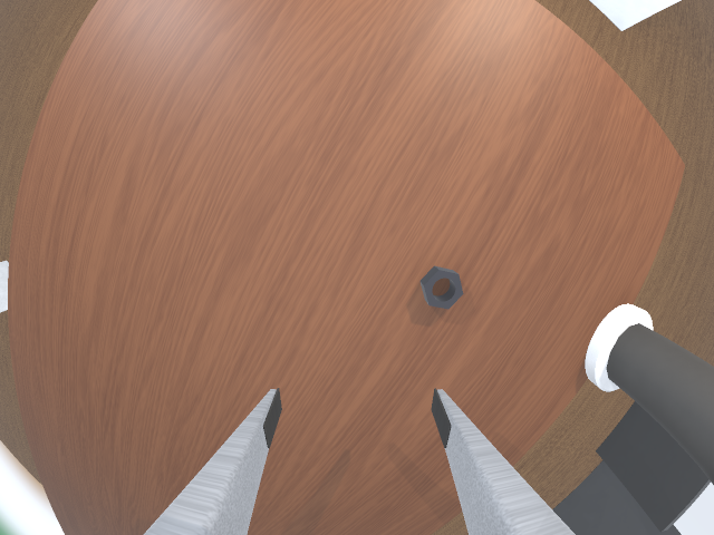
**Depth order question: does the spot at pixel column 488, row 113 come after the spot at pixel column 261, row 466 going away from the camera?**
yep

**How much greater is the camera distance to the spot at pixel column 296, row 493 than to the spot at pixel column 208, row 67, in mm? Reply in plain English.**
by 82 millimeters

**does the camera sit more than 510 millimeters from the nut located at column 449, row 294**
nope

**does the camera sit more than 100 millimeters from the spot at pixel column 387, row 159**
yep

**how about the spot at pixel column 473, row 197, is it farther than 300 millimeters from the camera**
nope

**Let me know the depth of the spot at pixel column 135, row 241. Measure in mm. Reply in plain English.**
Approximately 211 millimeters.

